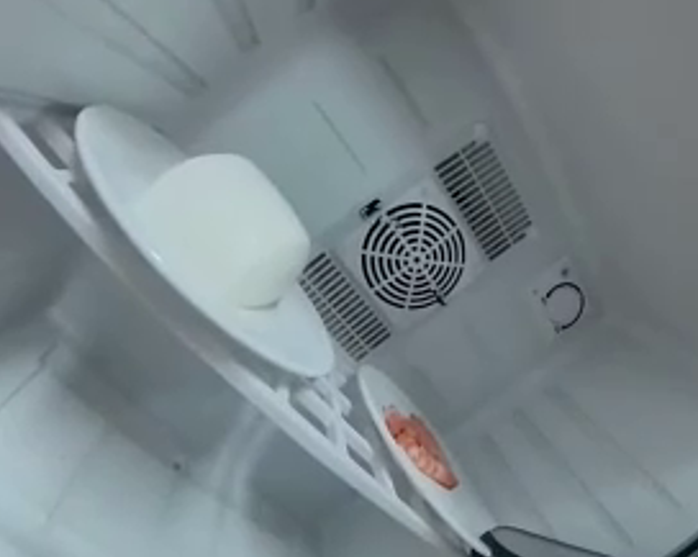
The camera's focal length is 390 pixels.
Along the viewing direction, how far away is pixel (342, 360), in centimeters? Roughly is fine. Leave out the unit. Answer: 31
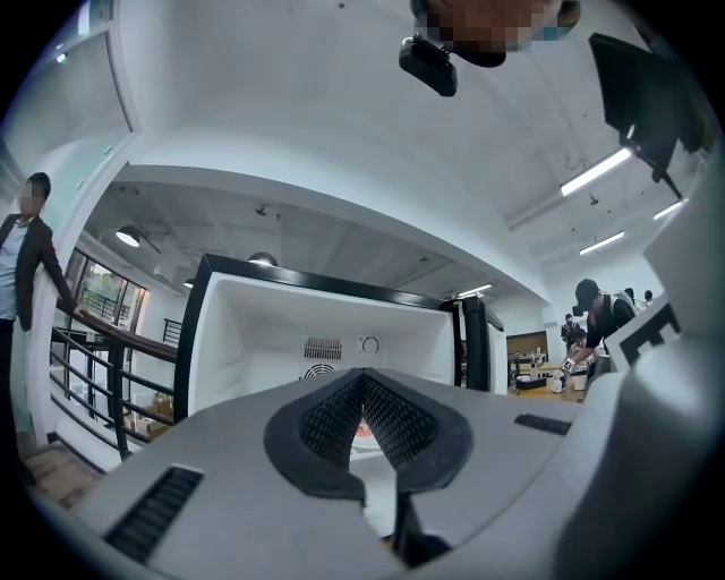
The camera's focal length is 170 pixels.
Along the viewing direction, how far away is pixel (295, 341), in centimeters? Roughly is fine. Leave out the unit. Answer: 37
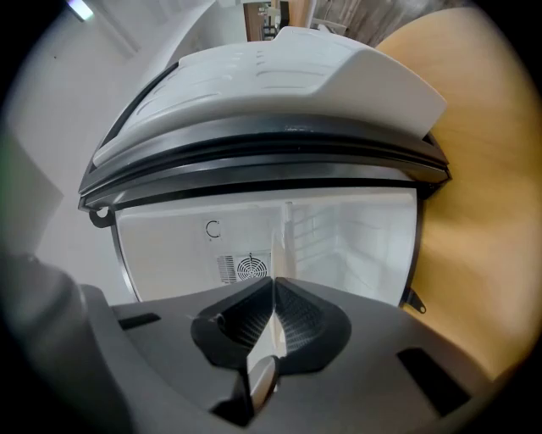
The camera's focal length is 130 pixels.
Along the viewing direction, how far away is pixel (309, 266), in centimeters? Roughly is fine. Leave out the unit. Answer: 34
